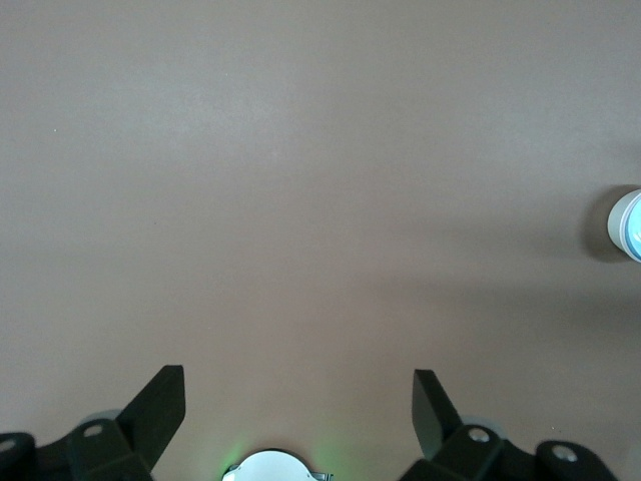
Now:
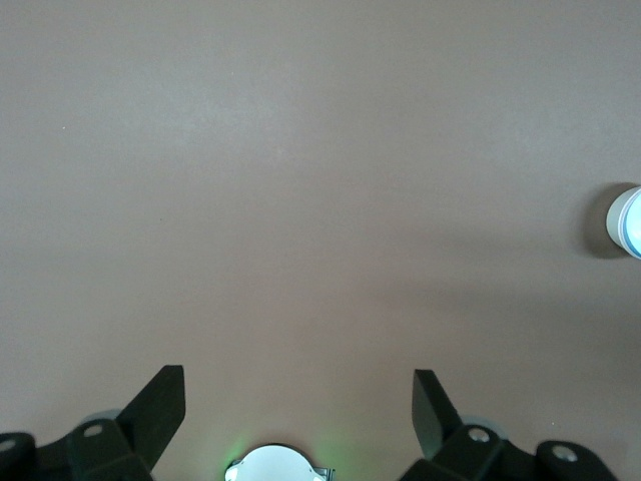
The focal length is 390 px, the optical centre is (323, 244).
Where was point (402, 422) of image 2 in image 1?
[400, 426]
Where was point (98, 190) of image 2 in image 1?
[91, 194]
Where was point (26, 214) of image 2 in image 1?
[18, 219]
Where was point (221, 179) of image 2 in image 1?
[216, 182]
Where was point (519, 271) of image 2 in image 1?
[519, 274]
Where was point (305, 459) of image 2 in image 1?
[303, 464]
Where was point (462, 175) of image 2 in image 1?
[461, 178]
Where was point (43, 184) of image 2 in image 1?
[35, 188]
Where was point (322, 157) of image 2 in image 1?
[318, 160]
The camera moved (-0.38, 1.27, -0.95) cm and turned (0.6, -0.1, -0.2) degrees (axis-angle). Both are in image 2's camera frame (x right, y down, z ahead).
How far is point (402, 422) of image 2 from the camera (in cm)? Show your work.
Match in image 1: (400, 426)
Lens distortion: small
With the camera's turn undone = (400, 426) rotated by (-0.6, 0.1, 0.2) degrees = (400, 431)
Parallax in y = 431 − 422 = 9 px, too small to triangulate
Depth ≈ 69.3 cm
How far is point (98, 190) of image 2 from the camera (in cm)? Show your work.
Match in image 1: (91, 194)
Lens distortion: small
With the camera's turn undone = (91, 194) rotated by (-0.6, 0.1, 0.2) degrees = (92, 197)
Parallax in y = 197 − 190 = 7 px, too small to triangulate
Depth ≈ 63.5 cm
